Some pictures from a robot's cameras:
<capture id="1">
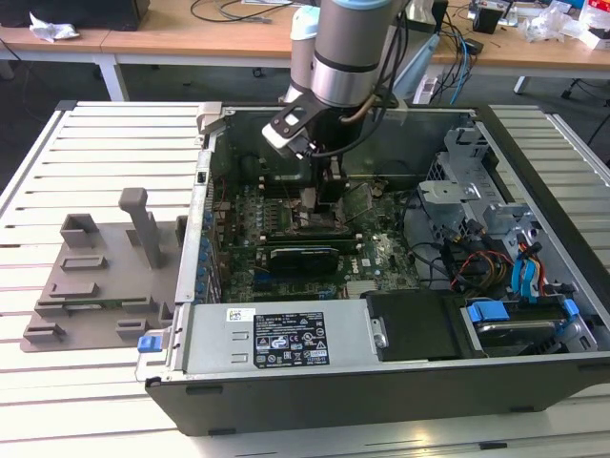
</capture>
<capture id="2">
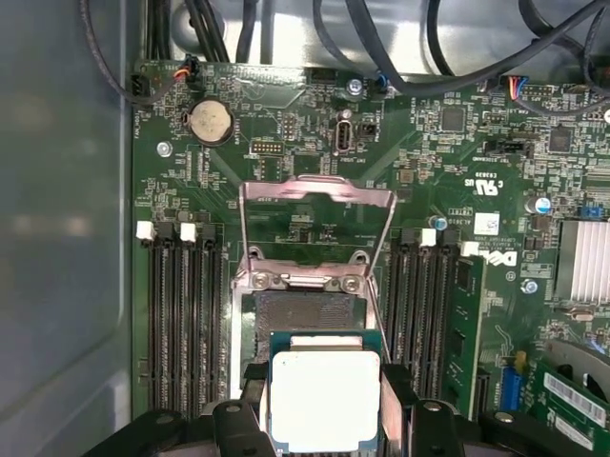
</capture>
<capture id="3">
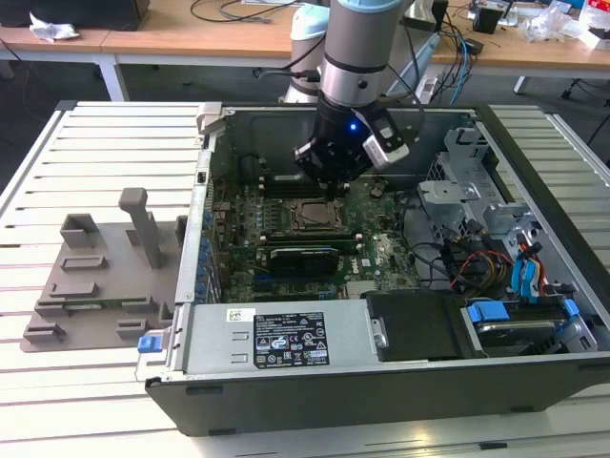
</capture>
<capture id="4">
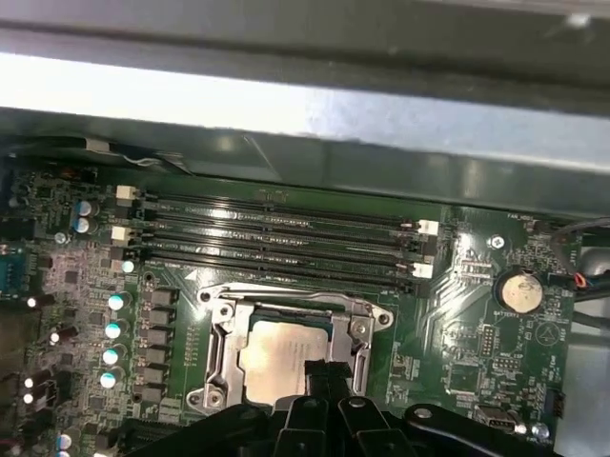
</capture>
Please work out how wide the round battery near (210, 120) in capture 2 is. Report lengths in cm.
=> 2.4
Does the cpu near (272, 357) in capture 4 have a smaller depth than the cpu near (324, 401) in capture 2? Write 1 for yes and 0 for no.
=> 0
